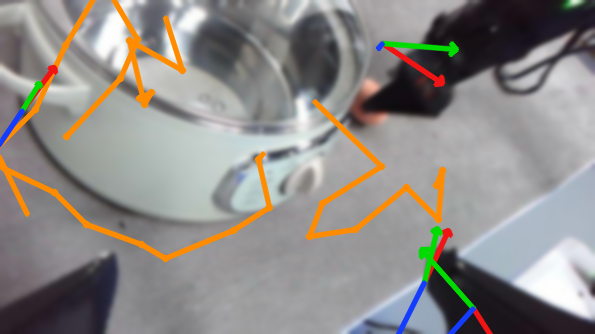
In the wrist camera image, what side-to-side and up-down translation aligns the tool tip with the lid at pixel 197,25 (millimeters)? 72 millimeters left, then 50 millimeters up
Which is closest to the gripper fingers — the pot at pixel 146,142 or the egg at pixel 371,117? the pot
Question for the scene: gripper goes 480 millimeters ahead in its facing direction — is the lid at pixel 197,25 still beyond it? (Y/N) N
